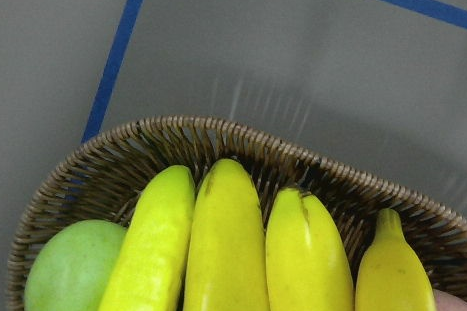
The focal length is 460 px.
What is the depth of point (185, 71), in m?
0.296
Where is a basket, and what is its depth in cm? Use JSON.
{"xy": [100, 180], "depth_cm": 28.8}
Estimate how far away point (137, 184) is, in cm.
29.5
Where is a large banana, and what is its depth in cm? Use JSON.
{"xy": [306, 260], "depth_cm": 20.6}
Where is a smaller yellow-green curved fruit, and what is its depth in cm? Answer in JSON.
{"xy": [138, 307], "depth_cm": 21.7}
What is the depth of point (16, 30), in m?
0.310
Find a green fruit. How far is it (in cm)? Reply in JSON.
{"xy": [73, 265], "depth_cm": 24.8}
